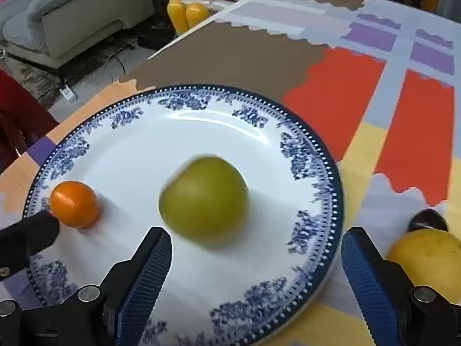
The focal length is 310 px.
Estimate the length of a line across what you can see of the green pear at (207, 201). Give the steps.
Actual size ≈ 4.7 cm
Edge pixels: (179, 235), (236, 169)
Size in the image = sqrt((236 - 179)^2 + (235 - 169)^2) = 87 px
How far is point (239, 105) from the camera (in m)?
0.249
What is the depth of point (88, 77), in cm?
163.4
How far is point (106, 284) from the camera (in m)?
0.076
